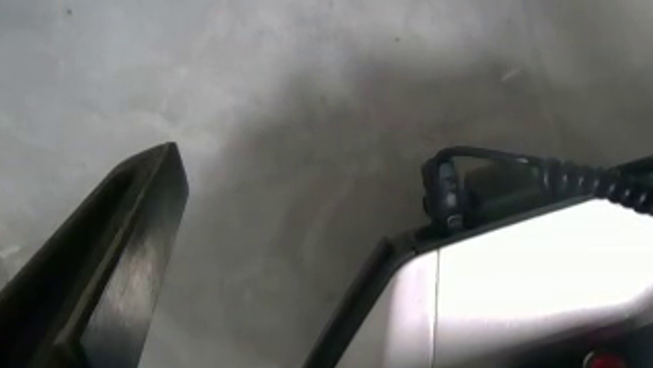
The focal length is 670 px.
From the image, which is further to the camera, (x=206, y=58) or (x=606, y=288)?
(x=206, y=58)

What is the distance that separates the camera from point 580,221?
1.329 feet

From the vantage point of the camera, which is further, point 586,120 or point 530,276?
point 586,120

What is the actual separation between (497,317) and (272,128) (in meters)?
0.291

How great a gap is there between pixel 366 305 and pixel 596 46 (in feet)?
1.198

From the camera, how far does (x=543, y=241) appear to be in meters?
0.409

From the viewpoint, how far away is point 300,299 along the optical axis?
0.650 m

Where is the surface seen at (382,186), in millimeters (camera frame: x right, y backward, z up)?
(54, -635, -2)

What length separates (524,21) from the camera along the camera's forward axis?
612 millimetres

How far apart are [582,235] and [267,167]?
311 millimetres

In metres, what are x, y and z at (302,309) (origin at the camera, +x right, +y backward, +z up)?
(-0.022, -0.651, -0.120)

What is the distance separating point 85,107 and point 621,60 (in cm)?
49.2

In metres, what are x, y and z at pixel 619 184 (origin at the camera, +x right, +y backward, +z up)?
(0.180, -0.400, 0.000)

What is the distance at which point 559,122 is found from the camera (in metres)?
0.625

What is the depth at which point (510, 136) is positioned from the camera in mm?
627

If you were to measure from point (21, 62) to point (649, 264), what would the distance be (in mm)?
531

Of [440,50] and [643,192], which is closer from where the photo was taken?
[643,192]

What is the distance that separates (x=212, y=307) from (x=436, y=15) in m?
0.343

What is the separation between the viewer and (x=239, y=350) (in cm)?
65.6

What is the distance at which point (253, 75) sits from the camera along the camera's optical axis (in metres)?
0.617

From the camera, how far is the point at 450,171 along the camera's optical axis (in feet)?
1.439
